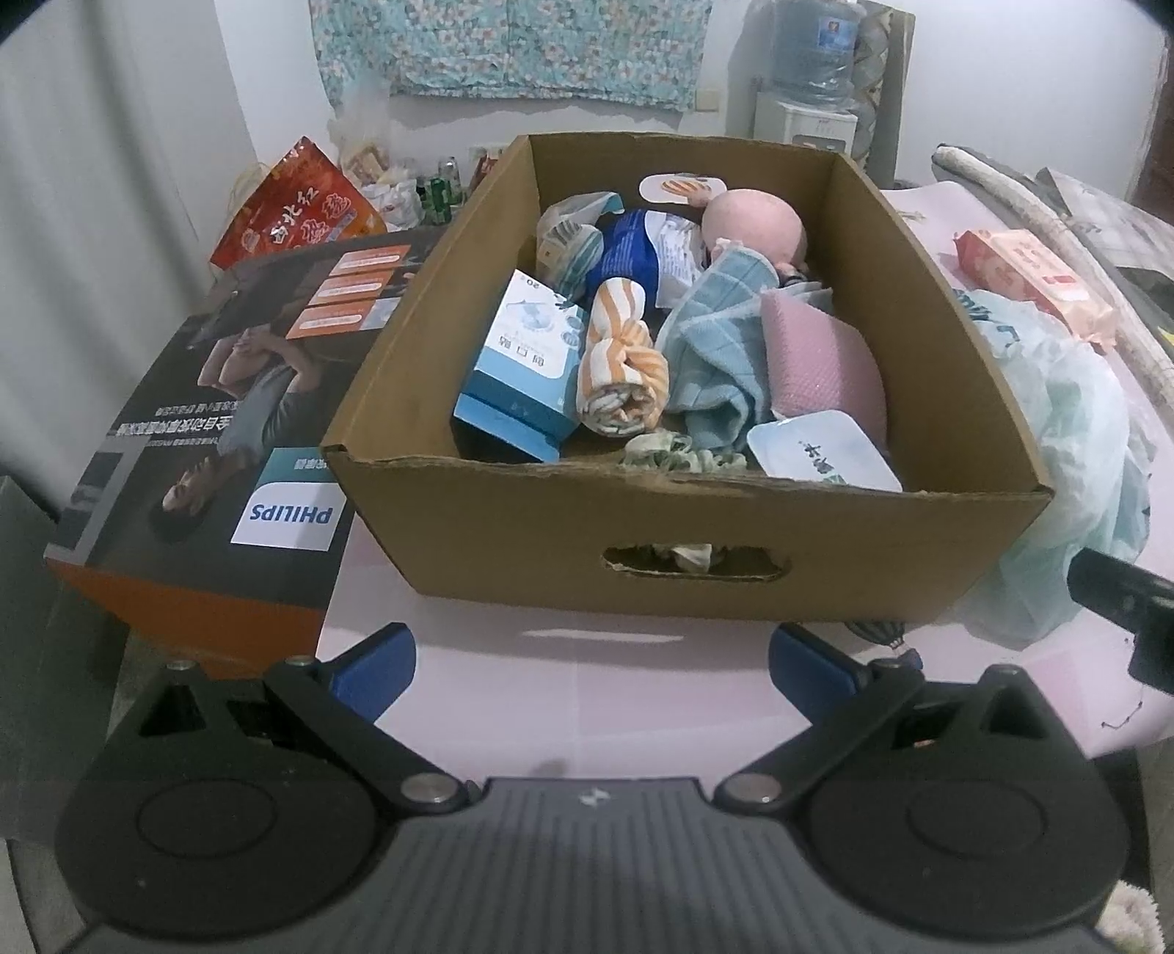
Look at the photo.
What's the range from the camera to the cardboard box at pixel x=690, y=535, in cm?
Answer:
about 20.4 cm
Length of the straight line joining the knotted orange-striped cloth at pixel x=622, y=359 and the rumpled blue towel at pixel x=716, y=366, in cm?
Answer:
about 5.9 cm
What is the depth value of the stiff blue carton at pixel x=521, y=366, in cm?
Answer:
about 31.8 cm
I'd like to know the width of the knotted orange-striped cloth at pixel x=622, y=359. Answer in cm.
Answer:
about 4.9 cm
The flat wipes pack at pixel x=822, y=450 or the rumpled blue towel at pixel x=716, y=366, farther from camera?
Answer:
the rumpled blue towel
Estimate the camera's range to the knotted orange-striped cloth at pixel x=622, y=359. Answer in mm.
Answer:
about 322 mm
